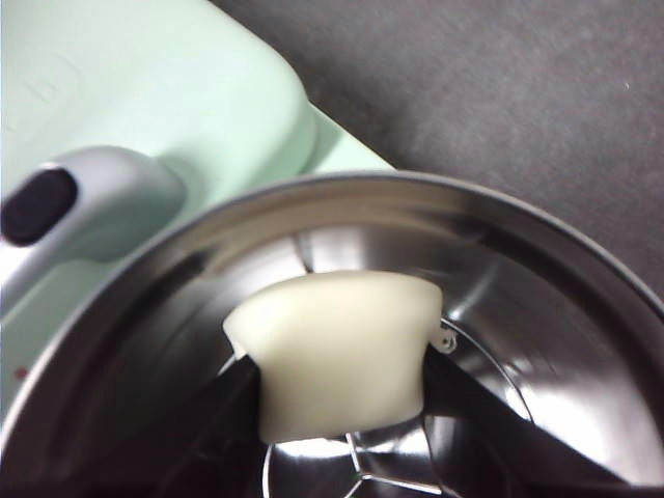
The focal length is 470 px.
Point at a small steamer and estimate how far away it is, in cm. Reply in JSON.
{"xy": [540, 310], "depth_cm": 10.8}
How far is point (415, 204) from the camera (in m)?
0.103
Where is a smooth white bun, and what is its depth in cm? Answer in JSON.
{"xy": [337, 354], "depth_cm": 9.8}
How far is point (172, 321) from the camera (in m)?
0.113
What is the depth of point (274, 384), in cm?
10.0
